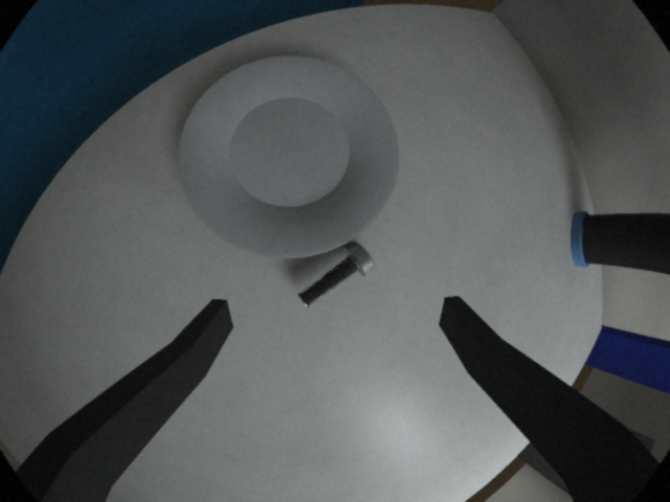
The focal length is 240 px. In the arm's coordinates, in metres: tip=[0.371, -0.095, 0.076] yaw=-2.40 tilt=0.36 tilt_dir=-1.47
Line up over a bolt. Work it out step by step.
Bolt: pixel (340, 272)
Where the gripper would land: (314, 288)
Error right in the image ≈ 0.017 m
Error up in the image ≈ 0.009 m
Image right, in the arm's axes = (cos(yaw), sin(yaw)) = (cos(-2.40), sin(-2.40)) = (-0.737, -0.675)
Image up, in the arm's axes = (-sin(yaw), cos(yaw)) = (0.675, -0.737)
Move = error right × image right + error up × image up = 0.017 × (-0.737, -0.675) + 0.009 × (0.675, -0.737) = (-0.006, -0.018) m
New position = tip + move = (0.371, -0.095) + (-0.006, -0.018) = (0.365, -0.113) m
Distance to move = √((-0.006)² + (-0.018)²) = 0.019 m
Lined up before moving (within 0.02 m)? 0.019 < 0.02, so yes
